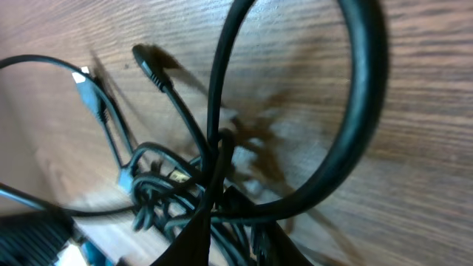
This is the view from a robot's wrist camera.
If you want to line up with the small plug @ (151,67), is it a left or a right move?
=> Left.
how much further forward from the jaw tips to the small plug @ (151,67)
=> 73 mm.
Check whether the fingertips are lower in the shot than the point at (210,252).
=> No.
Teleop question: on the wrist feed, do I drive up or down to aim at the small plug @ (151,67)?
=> Up.
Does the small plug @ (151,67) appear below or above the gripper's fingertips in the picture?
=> Above.
